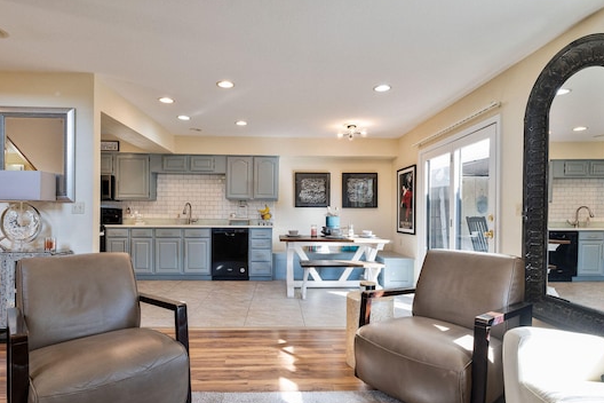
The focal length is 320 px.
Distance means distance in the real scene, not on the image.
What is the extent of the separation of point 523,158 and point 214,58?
262 cm

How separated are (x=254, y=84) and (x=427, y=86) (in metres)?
1.75

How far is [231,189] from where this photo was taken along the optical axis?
5.65 metres

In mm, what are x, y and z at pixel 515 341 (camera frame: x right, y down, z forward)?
(928, 615, 1433)

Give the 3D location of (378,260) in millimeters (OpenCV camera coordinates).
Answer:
(1167, 923, 5047)

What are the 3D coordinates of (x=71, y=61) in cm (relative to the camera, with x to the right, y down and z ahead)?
(-200, -121, 277)

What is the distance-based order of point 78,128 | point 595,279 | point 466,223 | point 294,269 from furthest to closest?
point 294,269 → point 466,223 → point 78,128 → point 595,279

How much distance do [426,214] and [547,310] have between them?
2.50m

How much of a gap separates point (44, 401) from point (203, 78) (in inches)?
109

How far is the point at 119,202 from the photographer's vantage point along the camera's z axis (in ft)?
18.9

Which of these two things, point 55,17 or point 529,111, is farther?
point 529,111

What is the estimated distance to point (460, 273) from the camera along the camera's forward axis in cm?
217

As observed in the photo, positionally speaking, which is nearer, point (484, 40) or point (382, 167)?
point (484, 40)

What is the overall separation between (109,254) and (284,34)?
6.32 feet

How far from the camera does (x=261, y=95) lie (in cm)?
361

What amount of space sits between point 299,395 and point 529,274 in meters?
1.91

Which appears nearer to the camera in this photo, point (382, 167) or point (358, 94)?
point (358, 94)

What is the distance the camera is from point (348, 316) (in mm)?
2468

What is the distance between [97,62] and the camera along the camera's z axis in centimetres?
280

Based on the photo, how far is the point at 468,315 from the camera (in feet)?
6.61

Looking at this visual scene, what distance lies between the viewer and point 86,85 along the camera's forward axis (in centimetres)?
302

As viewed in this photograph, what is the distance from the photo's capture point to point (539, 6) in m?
2.11

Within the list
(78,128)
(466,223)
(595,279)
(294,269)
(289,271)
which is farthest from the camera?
(294,269)
